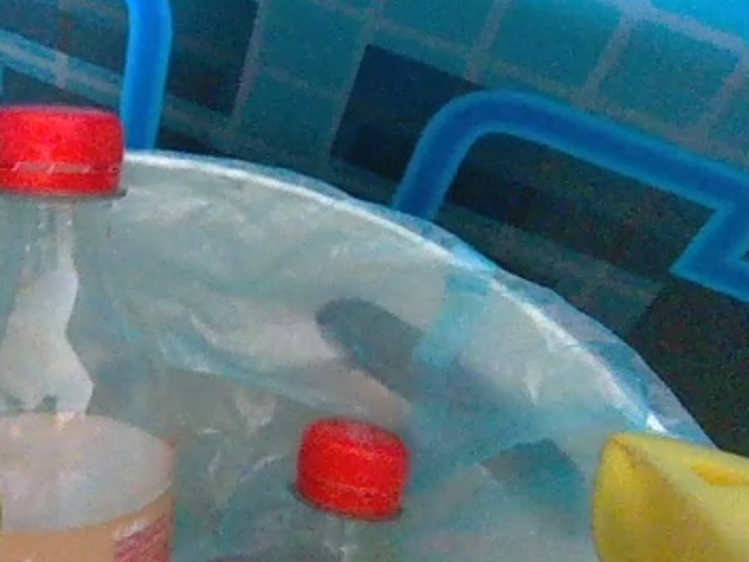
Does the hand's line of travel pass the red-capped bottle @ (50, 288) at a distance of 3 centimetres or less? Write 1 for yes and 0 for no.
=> 0
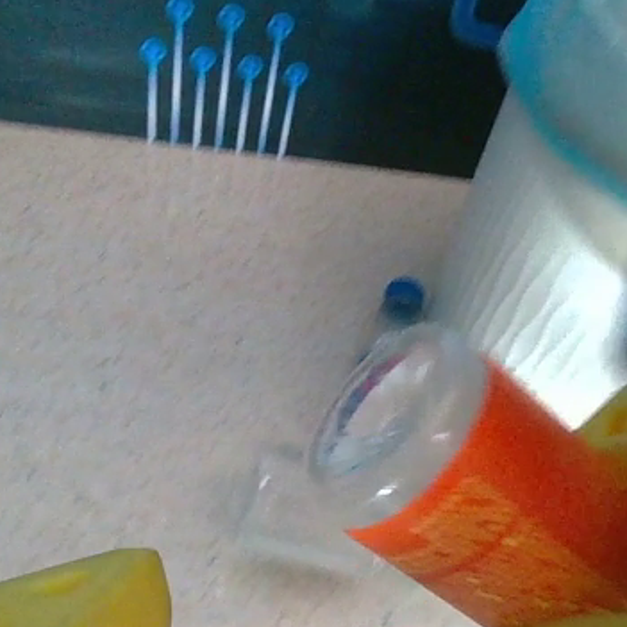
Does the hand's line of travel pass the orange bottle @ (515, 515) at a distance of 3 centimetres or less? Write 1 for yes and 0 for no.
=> 0
